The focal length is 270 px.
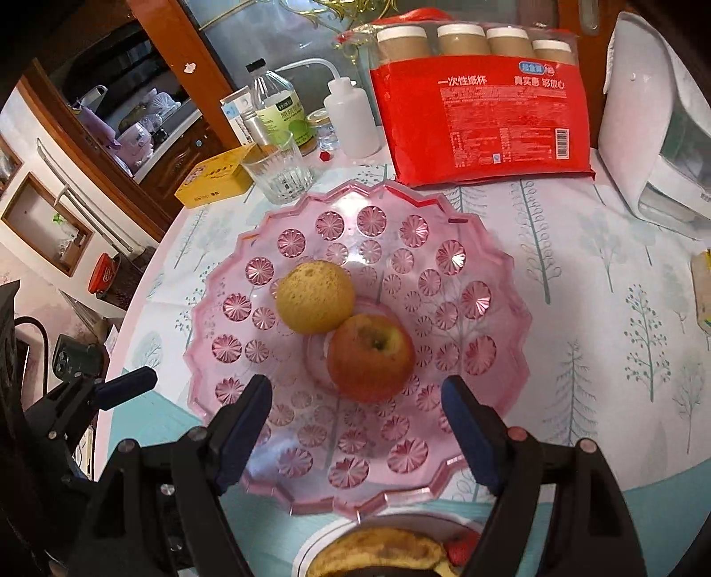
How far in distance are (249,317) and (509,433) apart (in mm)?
241

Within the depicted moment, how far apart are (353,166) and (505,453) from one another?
0.40 metres

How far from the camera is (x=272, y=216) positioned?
0.841 feet

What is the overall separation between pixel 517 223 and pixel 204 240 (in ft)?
1.49

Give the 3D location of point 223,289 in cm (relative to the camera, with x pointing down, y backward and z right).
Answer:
(-1.6, -24.5, -13.1)

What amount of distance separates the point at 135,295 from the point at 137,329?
0.310 feet

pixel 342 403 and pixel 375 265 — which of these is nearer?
pixel 342 403

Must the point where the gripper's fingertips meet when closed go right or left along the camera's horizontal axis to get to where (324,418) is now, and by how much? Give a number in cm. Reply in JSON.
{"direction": "left", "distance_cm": 2.8}

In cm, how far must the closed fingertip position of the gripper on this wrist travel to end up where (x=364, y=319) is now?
7.0

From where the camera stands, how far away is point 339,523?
0.18 meters

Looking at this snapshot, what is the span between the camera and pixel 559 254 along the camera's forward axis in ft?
0.74

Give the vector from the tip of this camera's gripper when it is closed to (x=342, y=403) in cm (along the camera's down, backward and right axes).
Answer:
(4.9, -9.7, -1.3)

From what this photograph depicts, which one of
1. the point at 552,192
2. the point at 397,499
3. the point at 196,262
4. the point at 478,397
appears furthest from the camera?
the point at 196,262

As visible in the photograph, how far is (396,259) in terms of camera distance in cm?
24.8

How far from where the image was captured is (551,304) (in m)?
0.21

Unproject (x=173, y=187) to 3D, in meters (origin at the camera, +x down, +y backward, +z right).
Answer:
(-0.589, -1.032, -0.914)

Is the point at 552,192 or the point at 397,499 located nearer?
the point at 397,499

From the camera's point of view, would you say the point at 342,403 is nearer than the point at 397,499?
No

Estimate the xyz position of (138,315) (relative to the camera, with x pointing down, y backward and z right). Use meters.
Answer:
(0.017, -0.372, -0.391)

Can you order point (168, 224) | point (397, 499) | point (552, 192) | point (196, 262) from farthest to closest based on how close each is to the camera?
point (168, 224), point (196, 262), point (552, 192), point (397, 499)

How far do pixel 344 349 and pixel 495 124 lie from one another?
10.90 inches

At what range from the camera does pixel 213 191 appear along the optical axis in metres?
0.42

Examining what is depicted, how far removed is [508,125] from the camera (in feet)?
0.70

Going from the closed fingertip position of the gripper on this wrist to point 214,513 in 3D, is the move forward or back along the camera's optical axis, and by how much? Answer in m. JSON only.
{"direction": "back", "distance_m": 0.085}

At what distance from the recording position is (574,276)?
21.2 centimetres

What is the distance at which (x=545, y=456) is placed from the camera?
6.2cm

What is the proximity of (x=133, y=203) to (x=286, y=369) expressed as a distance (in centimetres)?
115.0
